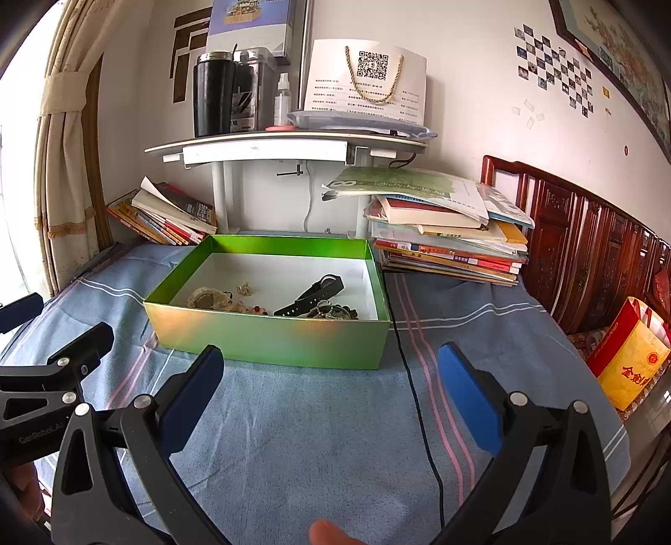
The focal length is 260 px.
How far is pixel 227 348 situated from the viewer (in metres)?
0.263

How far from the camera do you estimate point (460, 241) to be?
402 mm

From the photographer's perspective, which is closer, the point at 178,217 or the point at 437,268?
the point at 437,268

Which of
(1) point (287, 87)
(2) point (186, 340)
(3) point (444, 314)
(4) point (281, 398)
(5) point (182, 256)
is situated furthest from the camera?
(5) point (182, 256)

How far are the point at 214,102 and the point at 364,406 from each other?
482 millimetres

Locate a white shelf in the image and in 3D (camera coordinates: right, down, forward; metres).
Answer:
[269,149], at (-0.084, -0.166, 0.313)

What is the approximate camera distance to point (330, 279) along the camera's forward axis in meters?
0.392

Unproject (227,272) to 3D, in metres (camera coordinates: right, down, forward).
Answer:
(-0.186, 0.000, 0.438)

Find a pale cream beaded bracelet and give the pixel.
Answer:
(206, 299)

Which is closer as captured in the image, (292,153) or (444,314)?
(292,153)

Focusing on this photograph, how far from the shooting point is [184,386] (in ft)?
0.236

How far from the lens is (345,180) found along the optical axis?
16.64 inches

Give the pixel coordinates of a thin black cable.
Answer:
(419, 411)

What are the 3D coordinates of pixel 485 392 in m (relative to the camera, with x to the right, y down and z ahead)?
(0.052, 0.040, 0.069)

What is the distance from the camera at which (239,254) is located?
427 mm

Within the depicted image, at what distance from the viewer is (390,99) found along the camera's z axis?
0.409 meters

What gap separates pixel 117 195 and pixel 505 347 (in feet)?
2.977

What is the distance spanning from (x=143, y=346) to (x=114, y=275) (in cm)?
27.6

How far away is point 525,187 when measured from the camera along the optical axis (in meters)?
0.565

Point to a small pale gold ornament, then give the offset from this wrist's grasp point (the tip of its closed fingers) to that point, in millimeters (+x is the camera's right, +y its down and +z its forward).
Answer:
(244, 288), offset (-137, -11, 259)

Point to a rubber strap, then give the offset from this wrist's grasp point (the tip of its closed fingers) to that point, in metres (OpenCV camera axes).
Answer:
[313, 296], offset (-0.027, -0.004, 0.222)

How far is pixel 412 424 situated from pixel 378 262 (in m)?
0.335
